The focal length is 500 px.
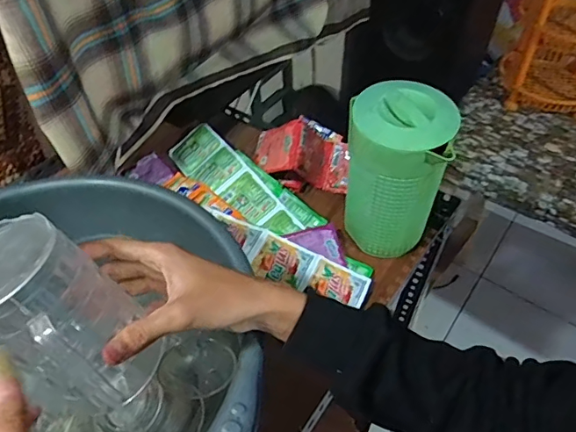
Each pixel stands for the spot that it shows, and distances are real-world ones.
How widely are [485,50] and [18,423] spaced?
1.65 metres

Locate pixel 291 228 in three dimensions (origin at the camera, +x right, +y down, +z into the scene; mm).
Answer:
(4, 16, 647)

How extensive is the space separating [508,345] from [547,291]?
23.8cm

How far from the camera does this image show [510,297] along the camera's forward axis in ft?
5.66

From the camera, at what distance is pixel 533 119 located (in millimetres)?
1120

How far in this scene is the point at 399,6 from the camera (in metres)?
1.23

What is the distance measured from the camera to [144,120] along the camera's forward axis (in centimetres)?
75.4

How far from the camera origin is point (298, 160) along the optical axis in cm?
66.1

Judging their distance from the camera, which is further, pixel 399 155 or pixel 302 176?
pixel 302 176

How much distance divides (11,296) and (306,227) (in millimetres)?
406

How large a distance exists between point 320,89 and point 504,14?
68.4cm

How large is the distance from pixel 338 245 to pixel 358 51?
81.7 cm

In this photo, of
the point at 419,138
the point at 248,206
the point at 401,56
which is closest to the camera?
the point at 419,138

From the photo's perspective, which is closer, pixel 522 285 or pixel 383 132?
pixel 383 132

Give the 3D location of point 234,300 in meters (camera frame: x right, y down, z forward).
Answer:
(-0.038, 0.059, 0.350)

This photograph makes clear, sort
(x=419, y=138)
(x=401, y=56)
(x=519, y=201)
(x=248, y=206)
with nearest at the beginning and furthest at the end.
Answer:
(x=419, y=138) < (x=248, y=206) < (x=519, y=201) < (x=401, y=56)

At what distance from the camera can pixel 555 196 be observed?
95.5 centimetres

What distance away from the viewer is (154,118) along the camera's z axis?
77.8cm

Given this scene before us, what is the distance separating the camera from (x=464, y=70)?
4.212 ft

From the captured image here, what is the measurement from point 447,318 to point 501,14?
970mm

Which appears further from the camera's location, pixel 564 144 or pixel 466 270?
pixel 466 270

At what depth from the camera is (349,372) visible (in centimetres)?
38.4

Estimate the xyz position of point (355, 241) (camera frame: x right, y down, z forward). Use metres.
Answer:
(0.086, 0.032, 0.647)
